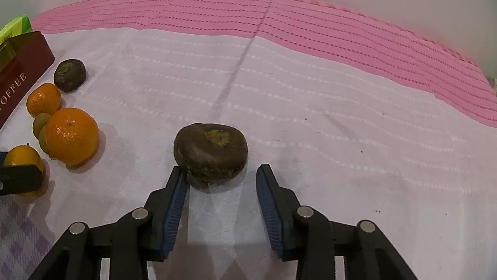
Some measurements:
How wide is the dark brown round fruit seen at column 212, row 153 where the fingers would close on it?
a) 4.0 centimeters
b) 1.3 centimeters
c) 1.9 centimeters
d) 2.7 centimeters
a)
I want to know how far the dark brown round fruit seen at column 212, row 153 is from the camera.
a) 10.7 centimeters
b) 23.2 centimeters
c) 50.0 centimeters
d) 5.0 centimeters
a)
